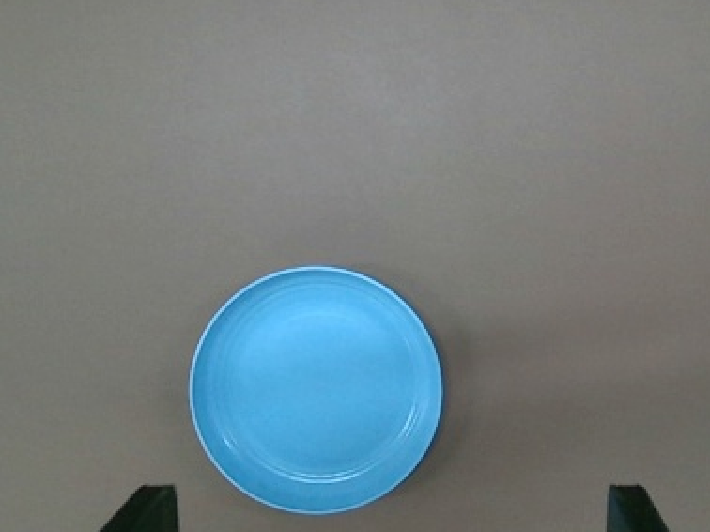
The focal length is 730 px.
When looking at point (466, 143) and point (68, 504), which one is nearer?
point (466, 143)

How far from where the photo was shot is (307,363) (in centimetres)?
60.5

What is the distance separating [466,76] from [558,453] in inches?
12.70

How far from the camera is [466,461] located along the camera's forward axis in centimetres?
61.0

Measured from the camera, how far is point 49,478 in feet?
2.087

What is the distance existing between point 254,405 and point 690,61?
45.4 cm

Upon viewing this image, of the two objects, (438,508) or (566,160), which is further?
(438,508)

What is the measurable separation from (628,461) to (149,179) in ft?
1.505

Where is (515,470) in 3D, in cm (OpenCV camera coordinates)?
(13.5, 17.1, 60.8)

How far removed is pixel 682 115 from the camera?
0.566 m

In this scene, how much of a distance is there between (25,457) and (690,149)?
601 millimetres

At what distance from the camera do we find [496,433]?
606 mm

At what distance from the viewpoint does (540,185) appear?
581 millimetres

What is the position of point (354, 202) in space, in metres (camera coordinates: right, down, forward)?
(0.000, -0.052, 0.594)

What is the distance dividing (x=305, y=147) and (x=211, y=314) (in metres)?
0.156

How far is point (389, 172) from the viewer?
58.9cm

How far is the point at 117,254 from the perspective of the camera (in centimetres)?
61.2

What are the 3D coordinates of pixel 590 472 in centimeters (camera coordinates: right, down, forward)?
(19.9, 17.4, 60.3)

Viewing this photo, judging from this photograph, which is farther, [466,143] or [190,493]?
[190,493]

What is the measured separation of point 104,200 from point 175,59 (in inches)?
4.99

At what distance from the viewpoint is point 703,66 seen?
560 mm
